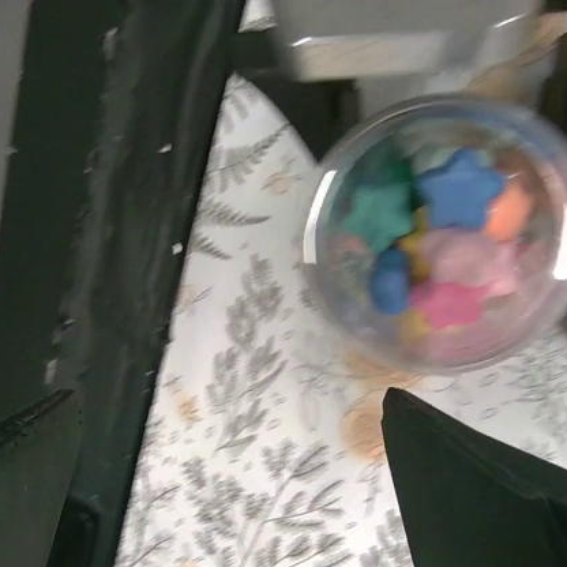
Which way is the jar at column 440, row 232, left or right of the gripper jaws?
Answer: right
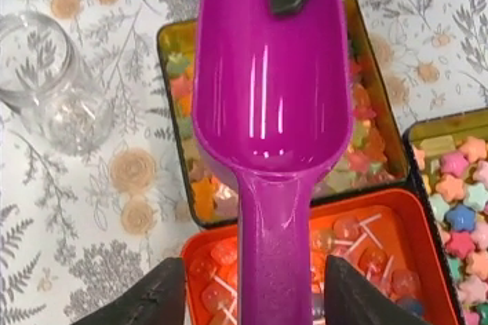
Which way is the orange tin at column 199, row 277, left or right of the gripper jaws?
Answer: left
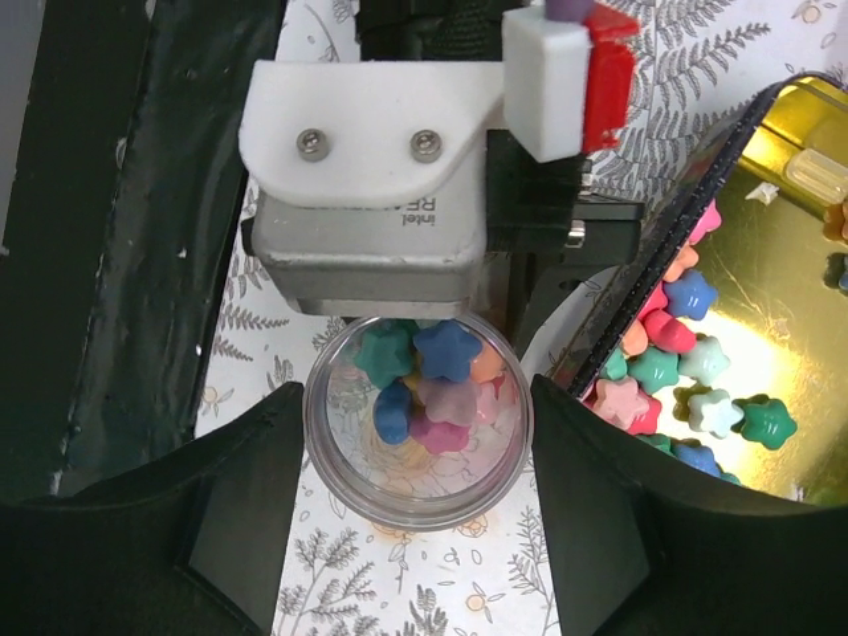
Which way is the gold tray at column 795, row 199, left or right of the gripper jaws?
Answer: right
